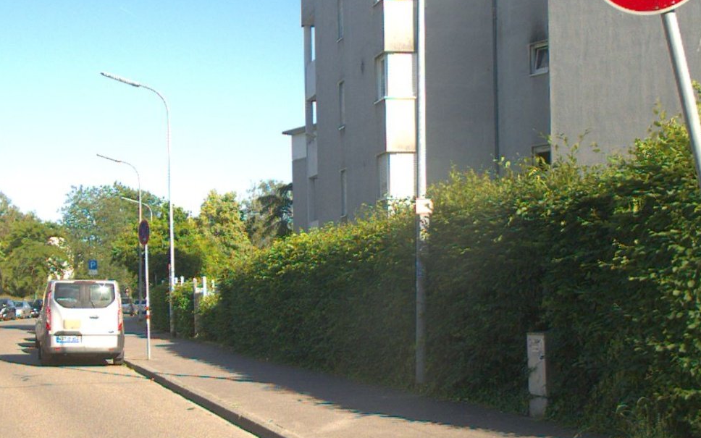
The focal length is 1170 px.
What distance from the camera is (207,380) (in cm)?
1990

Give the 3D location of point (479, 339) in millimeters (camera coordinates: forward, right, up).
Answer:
(14430, 1571, -1419)

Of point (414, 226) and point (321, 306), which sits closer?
point (414, 226)

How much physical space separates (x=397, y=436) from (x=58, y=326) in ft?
55.2

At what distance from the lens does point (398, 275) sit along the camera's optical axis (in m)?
16.9

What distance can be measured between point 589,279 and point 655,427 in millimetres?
2235

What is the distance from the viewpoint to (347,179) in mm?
38039

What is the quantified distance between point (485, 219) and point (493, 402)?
2.18 meters

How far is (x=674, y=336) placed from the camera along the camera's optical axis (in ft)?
33.9

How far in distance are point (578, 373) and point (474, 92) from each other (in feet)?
73.4

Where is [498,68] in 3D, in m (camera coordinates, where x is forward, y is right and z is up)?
(34.27, 4.21, 4.10)

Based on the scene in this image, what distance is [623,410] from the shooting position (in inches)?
437

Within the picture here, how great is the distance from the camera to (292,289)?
78.4 ft

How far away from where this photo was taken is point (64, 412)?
15.7 metres

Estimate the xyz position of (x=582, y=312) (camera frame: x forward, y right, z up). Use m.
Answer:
(12.00, 2.34, -0.90)

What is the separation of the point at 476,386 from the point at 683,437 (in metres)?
4.84

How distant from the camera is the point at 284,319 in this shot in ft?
78.6

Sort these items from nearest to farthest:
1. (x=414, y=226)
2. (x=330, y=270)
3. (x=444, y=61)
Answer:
(x=414, y=226) → (x=330, y=270) → (x=444, y=61)

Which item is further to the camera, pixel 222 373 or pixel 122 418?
pixel 222 373

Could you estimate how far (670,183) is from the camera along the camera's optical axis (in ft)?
35.3

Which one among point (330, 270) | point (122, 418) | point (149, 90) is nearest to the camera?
point (122, 418)

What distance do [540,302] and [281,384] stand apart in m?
6.13

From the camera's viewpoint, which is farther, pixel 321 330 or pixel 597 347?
pixel 321 330
